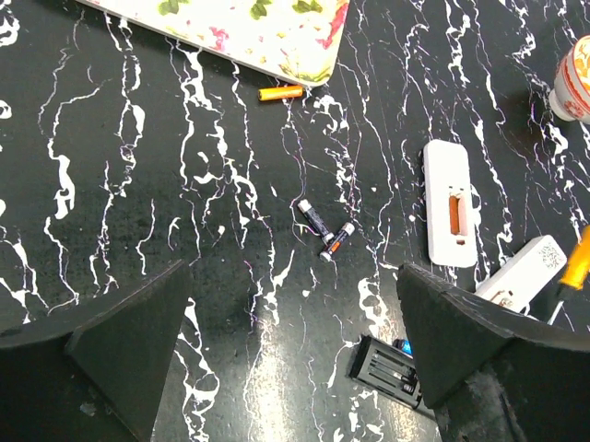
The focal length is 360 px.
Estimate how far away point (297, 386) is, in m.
0.29
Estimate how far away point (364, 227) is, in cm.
34.3
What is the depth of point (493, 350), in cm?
7.8
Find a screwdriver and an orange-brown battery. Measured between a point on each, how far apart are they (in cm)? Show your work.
Screwdriver: pixel (572, 280), depth ≈ 36.6 cm
Orange-brown battery: pixel (269, 94), depth ≈ 34.2 cm
Gap across the image ≈ 36.0 cm
Depth gap = 36.6 - 34.2 = 2.4 cm
Straight-line distance = √(gap across the image² + depth gap²) = √(36.0² + 2.4²) = 36.1 cm
